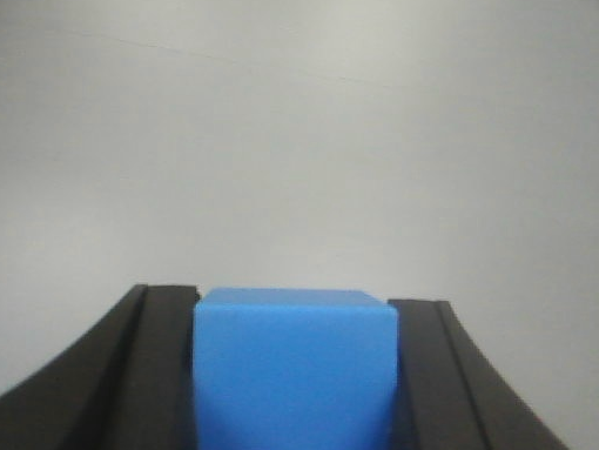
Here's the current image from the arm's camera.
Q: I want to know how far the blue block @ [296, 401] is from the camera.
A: 9 centimeters
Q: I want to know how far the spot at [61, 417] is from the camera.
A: 7 centimeters
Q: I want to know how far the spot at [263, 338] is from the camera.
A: 9 centimeters
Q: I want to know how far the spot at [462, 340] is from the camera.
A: 10 centimeters
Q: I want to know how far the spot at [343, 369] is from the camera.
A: 9 centimeters
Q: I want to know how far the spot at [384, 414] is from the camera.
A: 9 centimeters
